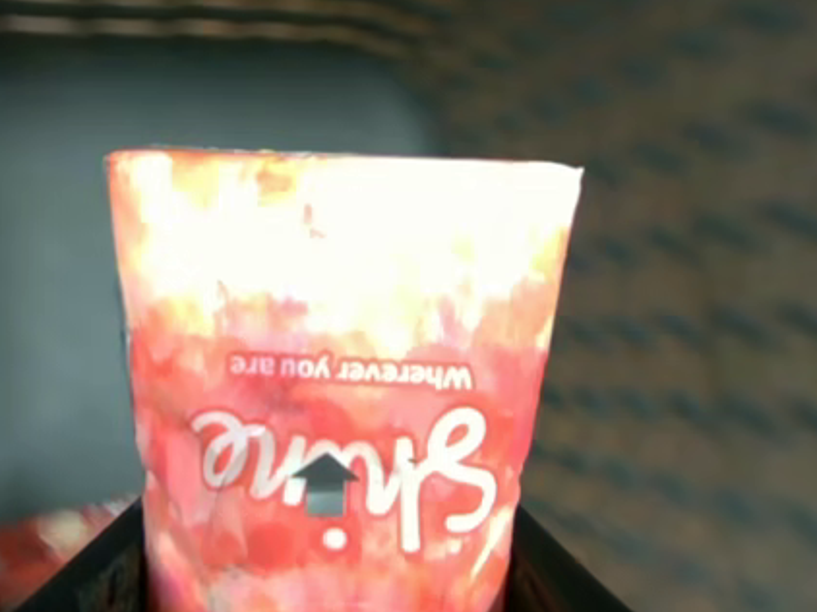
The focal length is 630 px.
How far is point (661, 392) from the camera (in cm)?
25.2
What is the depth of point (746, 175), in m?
0.213
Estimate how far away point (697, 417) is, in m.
0.240
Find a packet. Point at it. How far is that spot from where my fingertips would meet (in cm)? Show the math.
Where the fingertips would meet: pixel (321, 516), depth ≈ 9.5 cm
Packet: pixel (341, 279), depth ≈ 6.3 cm
Forward = object depth - fingertip depth = 6.3 - 9.5 = -3.2 cm
Right of the fingertips ≈ 0.2 cm
Down from the fingertips ≈ -3.5 cm
Total distance = √(forward² + right² + down²) = √((-3.2)² + 0.2² + (-3.5)²) = 4.7 cm
